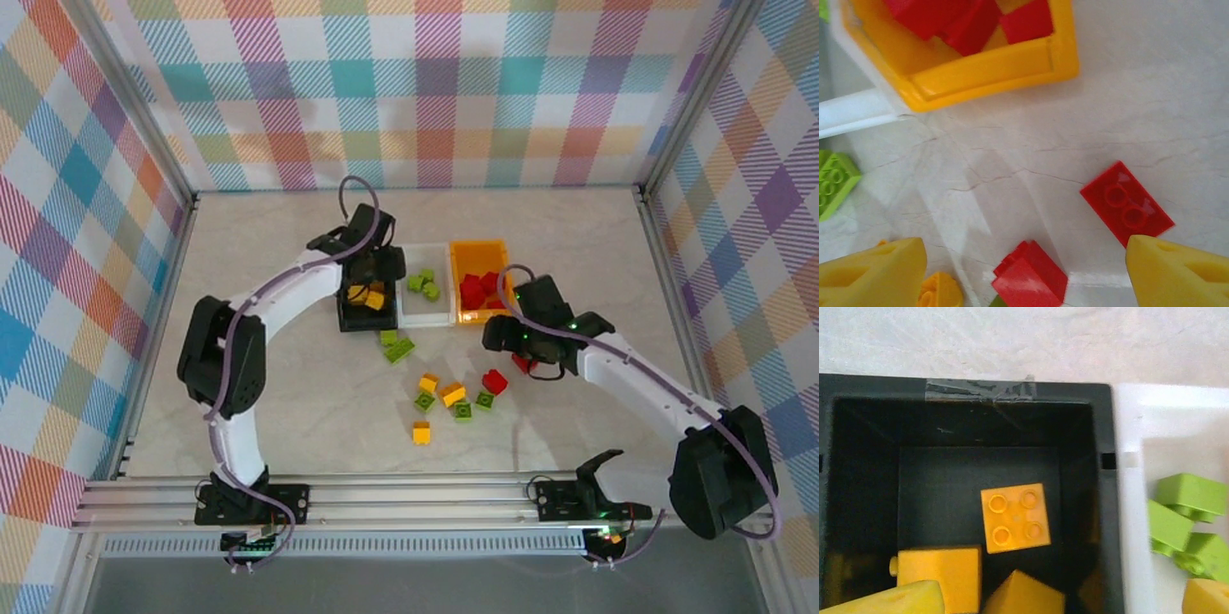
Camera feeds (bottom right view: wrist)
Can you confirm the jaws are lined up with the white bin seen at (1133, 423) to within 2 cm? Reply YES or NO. NO
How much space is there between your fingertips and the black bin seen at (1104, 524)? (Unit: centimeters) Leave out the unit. 4.4
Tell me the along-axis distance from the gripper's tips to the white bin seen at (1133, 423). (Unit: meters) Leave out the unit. 0.067
